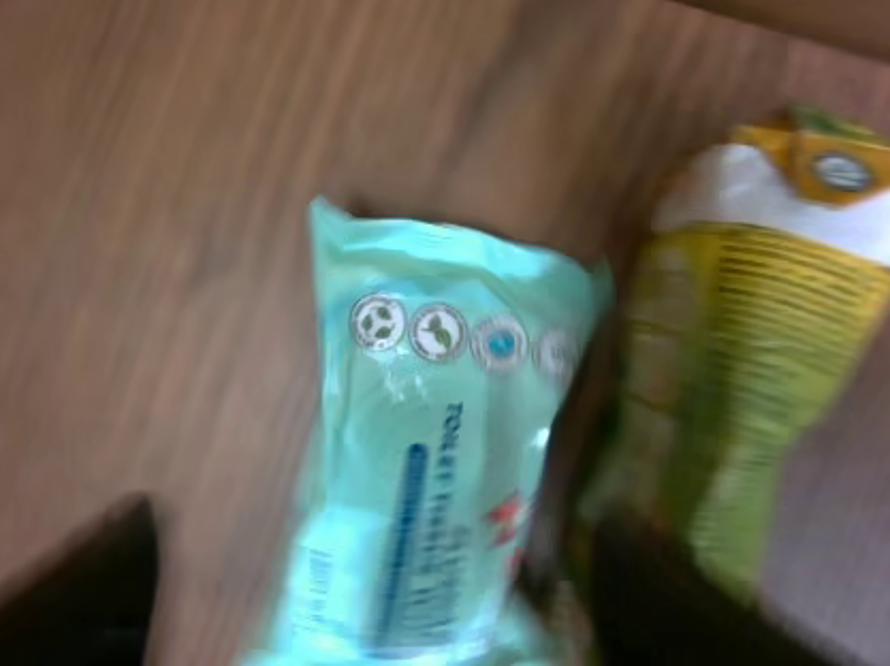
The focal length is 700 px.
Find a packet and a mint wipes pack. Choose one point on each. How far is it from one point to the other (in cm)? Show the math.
Packet: pixel (797, 210), depth ≈ 12.7 cm
Mint wipes pack: pixel (455, 310), depth ≈ 17.5 cm
Offset in the image plane ≈ 6.1 cm
Depth offset = 17.5 - 12.7 = 4.8 cm
Straight-line distance = √(offset in the image plane² + depth offset²) = √(6.1² + 4.8²) = 7.8 cm
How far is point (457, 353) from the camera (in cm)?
17.3
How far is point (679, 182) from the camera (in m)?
0.16
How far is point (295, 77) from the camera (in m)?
0.21
